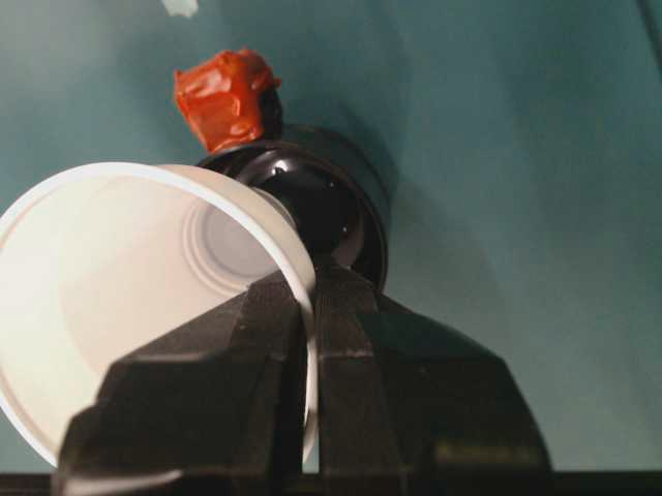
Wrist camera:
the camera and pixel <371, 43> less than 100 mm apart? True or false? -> False.
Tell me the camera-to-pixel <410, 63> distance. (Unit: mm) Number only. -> 238
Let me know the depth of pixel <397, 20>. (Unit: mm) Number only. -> 234
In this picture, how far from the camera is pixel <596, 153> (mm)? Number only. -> 242
